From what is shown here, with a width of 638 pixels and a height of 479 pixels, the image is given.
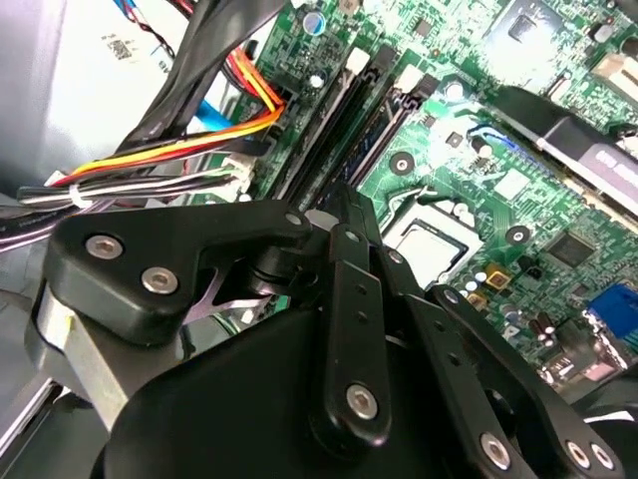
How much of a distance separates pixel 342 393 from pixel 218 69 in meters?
0.11

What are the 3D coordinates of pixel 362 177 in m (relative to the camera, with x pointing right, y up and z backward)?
(0.021, 0.028, -0.188)

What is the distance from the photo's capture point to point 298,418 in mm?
65

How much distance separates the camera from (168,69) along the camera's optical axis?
13.5cm

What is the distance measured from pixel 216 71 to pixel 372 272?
3.21 inches

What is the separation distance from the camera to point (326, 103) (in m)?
0.16

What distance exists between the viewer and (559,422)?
0.09m

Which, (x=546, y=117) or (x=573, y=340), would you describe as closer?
(x=546, y=117)

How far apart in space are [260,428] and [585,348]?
0.747 ft

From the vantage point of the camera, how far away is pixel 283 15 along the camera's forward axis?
157 mm

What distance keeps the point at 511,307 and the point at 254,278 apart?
0.567 feet

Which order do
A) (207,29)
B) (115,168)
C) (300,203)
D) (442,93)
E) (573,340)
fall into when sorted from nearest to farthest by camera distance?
1. (207,29)
2. (115,168)
3. (442,93)
4. (300,203)
5. (573,340)

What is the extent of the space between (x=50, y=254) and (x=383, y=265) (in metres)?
0.09

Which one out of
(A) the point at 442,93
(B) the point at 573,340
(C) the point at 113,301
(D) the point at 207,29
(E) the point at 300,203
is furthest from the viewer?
(B) the point at 573,340

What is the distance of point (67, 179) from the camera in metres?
0.14

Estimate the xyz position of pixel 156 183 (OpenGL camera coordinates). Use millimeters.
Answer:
(-61, 20, -147)

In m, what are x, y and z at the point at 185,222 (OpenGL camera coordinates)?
(-0.031, 0.003, -0.094)

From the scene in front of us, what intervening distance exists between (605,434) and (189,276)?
20.9 cm

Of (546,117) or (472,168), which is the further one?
(472,168)

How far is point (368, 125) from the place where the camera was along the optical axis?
172 mm

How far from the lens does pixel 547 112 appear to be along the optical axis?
0.378 ft

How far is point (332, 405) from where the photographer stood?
0.06 m
